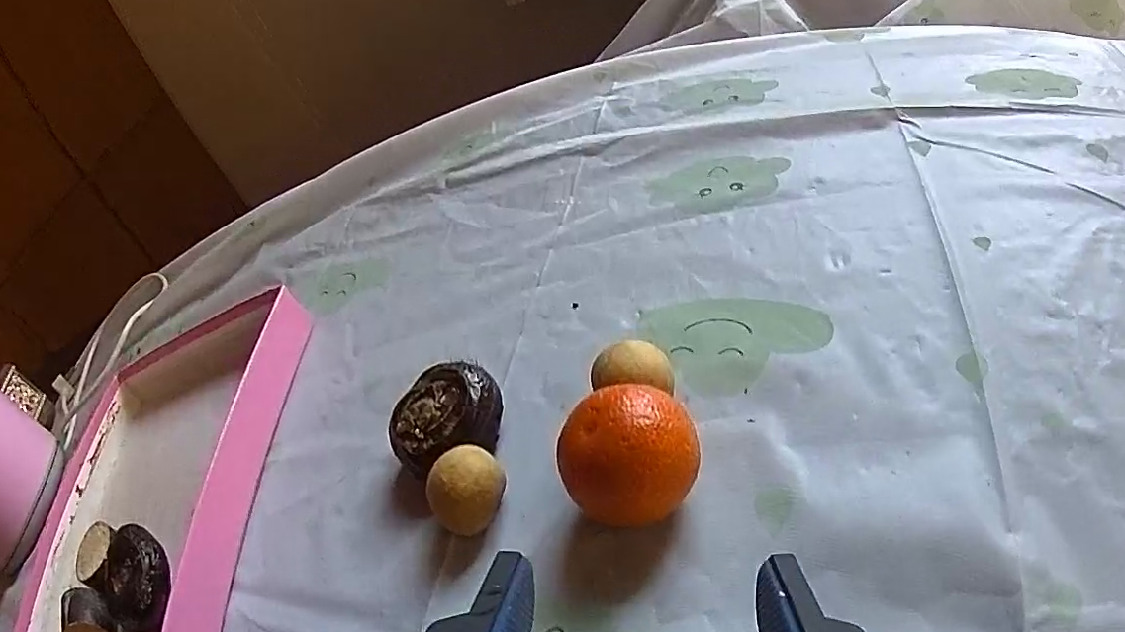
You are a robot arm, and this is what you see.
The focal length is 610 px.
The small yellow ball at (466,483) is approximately 0.024 metres in width.
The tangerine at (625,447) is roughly 0.038 metres across.
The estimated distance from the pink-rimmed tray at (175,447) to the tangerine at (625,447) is 0.293 metres.
